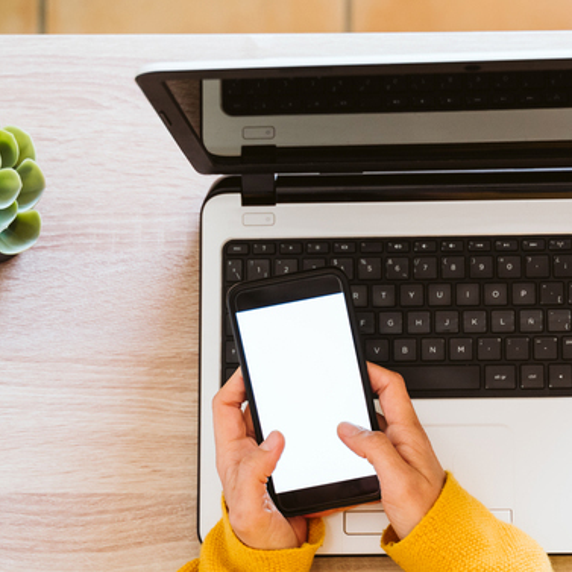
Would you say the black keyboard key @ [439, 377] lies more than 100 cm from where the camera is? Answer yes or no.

No

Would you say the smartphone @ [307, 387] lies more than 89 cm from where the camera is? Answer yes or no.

No

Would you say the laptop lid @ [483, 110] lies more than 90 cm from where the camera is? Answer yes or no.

No

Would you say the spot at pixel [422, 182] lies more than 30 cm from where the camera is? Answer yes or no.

Yes

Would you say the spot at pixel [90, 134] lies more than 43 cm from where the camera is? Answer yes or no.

Yes

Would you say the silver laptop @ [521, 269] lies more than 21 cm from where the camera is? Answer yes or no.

Yes

